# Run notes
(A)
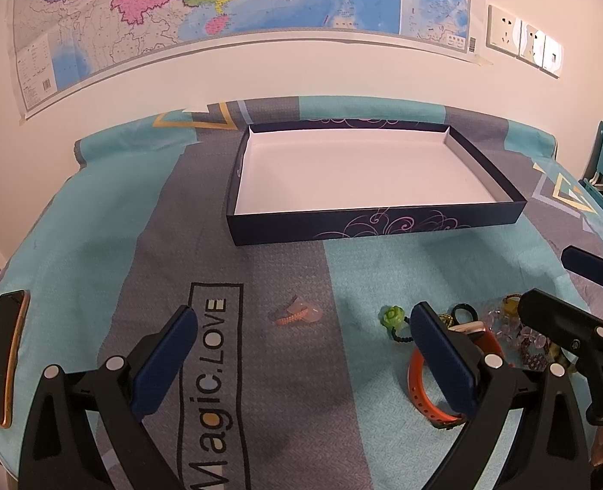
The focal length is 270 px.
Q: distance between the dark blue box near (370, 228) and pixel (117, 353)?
Around 21.6 cm.
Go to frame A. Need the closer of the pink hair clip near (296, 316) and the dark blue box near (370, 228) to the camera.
The pink hair clip.
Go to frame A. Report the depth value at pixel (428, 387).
Around 13.0 cm.
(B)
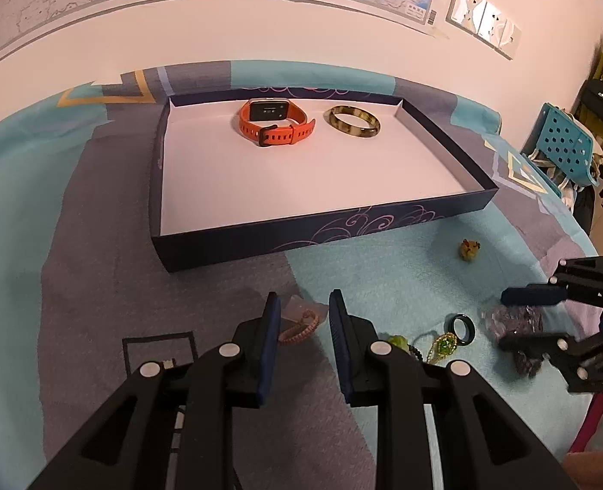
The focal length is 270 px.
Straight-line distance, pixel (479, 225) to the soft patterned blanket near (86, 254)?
Around 32.6 cm.
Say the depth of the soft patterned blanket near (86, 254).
Around 13.0 cm.
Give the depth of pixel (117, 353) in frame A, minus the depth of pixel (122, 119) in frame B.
-8.5 cm.
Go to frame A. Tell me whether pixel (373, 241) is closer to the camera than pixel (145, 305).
No.
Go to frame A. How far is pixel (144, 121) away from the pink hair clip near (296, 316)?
Around 40.7 cm.
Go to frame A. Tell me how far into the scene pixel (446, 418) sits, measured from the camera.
Around 10.8 cm.
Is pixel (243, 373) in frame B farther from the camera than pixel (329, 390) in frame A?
No.
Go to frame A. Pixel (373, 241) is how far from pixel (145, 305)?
Around 18.7 cm.
